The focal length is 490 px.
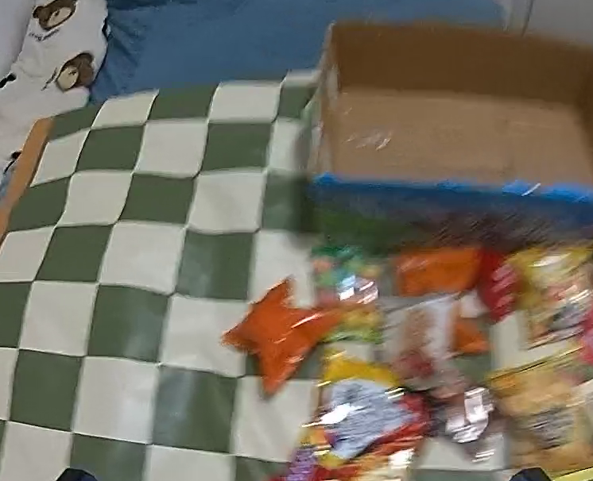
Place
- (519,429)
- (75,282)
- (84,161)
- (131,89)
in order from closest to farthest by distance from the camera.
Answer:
(519,429) → (75,282) → (84,161) → (131,89)

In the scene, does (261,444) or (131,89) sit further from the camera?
(131,89)

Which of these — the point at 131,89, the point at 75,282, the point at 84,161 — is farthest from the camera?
the point at 131,89

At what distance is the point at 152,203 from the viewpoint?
49.0cm

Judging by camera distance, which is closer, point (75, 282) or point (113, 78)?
point (75, 282)

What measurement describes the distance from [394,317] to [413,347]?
0.04m

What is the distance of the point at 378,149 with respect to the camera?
0.52m

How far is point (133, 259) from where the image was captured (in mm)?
450

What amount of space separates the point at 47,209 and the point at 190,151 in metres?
0.17

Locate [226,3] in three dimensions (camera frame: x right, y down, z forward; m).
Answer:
(-0.226, -0.787, 1.461)

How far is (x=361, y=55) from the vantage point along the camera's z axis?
541mm

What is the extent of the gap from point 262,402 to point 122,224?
0.23 metres

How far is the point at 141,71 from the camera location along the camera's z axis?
50.14 inches

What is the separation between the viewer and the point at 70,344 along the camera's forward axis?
1.316ft

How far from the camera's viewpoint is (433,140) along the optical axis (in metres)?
0.52

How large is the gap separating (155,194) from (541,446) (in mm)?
429

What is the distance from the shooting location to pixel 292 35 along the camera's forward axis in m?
1.31

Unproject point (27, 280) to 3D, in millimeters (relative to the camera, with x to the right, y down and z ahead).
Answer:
(-272, 31, 441)

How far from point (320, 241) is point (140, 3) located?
1.49m

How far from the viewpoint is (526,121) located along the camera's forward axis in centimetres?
53.6

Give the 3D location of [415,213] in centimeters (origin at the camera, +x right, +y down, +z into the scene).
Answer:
(9.3, -2.2, 37.8)

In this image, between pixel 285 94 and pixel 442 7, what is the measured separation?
1093 mm

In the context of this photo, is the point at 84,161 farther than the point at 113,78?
No
